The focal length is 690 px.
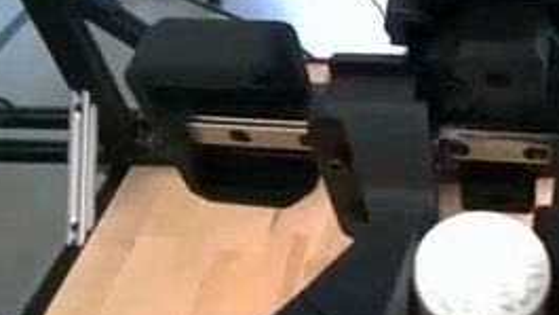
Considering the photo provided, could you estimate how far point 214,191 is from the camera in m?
0.22

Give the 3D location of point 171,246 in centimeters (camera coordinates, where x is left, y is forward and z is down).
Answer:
(9.9, 70.1, 8.5)

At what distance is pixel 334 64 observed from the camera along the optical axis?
0.17 meters

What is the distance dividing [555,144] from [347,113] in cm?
5.2

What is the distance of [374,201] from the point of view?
0.18 metres

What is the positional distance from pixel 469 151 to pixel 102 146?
0.65 meters

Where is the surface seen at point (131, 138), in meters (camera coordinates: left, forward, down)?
(0.152, 0.774, -0.022)

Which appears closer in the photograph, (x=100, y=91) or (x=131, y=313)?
(x=131, y=313)

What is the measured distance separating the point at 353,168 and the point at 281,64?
1.26 inches

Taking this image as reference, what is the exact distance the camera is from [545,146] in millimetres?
161

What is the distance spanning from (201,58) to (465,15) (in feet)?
0.22

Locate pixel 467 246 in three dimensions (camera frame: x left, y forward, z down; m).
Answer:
(-0.025, 0.088, 0.012)

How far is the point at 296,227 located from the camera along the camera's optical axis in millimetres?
679

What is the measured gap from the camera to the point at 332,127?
170mm

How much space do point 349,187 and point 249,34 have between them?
48 millimetres

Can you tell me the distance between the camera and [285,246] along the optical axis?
0.67m

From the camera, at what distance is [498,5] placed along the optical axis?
0.504 ft

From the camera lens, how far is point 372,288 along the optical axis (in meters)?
0.08

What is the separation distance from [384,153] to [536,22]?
0.05m
